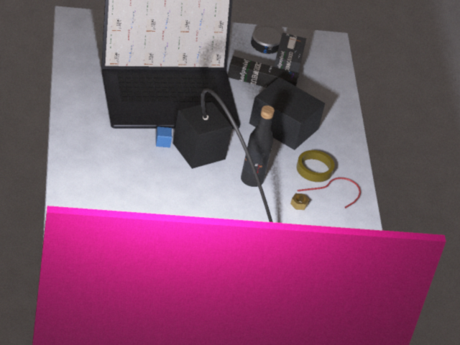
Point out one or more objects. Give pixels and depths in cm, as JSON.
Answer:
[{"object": "block", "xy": [163, 136], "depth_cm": 389.4}]

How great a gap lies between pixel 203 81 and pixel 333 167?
449 mm

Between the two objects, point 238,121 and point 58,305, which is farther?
point 238,121

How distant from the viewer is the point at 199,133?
3805 mm

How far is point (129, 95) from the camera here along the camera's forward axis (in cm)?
402.6

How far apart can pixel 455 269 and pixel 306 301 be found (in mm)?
1429

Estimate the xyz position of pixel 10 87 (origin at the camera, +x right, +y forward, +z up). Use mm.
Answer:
(-719, 5045, 279)

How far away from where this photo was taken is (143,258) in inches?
129.77

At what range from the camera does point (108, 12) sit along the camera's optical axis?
4.04 meters

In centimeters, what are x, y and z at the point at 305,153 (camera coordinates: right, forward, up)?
(19.3, 395.1, 4.9)

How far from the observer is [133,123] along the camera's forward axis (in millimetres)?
3949

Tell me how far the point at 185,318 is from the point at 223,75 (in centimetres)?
92.7

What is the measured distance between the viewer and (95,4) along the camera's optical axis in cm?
544.1

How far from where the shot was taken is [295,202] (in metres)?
3.82

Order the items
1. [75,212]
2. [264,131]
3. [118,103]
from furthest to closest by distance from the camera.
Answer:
1. [118,103]
2. [264,131]
3. [75,212]

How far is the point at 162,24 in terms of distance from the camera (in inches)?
160.62

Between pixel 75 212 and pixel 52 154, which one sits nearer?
pixel 75 212

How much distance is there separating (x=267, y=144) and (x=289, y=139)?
0.716 ft
